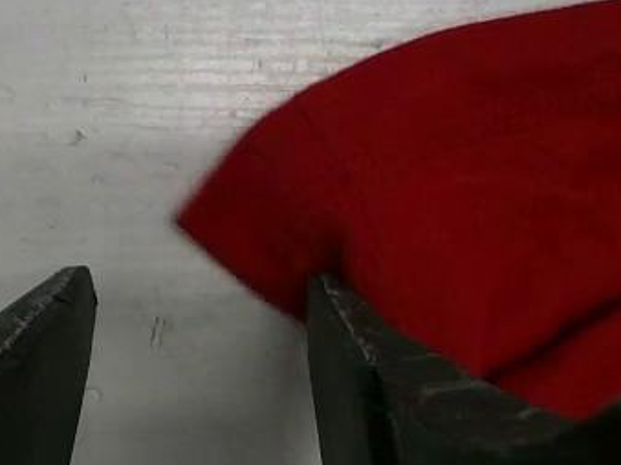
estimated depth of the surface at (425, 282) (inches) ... 6.2
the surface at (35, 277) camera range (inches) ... 5.9
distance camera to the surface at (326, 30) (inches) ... 6.1
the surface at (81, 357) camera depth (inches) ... 5.3
